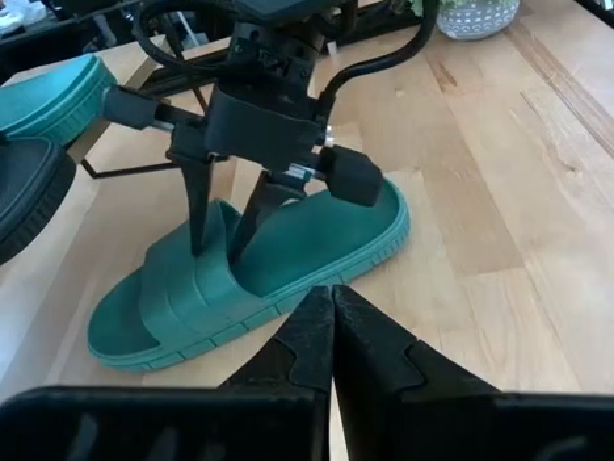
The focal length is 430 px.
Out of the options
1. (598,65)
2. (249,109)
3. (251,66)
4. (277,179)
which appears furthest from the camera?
(598,65)

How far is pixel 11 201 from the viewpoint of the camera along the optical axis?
0.193m

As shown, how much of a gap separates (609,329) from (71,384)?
38.5 cm

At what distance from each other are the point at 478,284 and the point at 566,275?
55 mm

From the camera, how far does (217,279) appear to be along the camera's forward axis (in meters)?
0.287

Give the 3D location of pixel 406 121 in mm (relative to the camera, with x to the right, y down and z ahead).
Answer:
(106, -116, 459)

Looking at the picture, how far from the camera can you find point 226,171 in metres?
0.492

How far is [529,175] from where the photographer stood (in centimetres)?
35.7

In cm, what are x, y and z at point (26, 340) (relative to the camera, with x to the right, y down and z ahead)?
(-26.3, 10.3, 38.5)

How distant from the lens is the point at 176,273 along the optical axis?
304 mm

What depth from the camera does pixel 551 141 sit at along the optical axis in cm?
37.7

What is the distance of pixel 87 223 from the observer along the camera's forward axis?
49.9 centimetres

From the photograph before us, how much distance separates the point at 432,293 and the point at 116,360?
23.6 centimetres

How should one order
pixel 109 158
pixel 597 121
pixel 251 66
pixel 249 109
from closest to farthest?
1. pixel 249 109
2. pixel 251 66
3. pixel 597 121
4. pixel 109 158

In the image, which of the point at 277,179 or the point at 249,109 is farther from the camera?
the point at 277,179

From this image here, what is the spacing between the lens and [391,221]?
1.068 ft

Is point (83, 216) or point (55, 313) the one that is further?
point (83, 216)

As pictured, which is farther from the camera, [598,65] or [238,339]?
[598,65]

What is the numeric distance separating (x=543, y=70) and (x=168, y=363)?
46.6 centimetres

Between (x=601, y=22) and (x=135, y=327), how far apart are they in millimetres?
583

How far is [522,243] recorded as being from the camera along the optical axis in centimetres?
31.2

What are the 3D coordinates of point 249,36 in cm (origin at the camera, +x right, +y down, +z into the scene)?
(-3.4, -11.5, 25.1)

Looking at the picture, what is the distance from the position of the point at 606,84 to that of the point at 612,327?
271 mm
